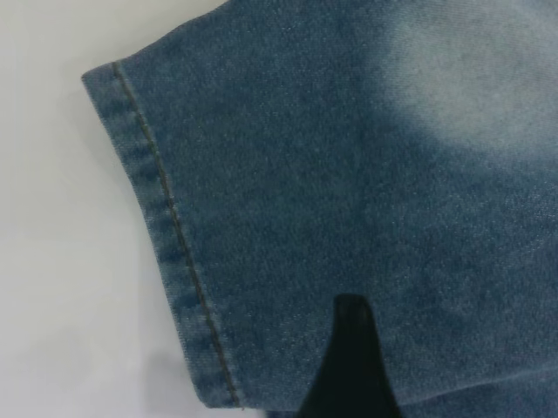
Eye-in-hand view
Camera-wise, pixel (309, 404) or pixel (9, 326), which is closer?

pixel (309, 404)

Is pixel (74, 267) in excess of 0.11 m from the lens?

Yes.

Check whether the distance from the camera to pixel (1, 220) exceeds 0.5 m.

No.

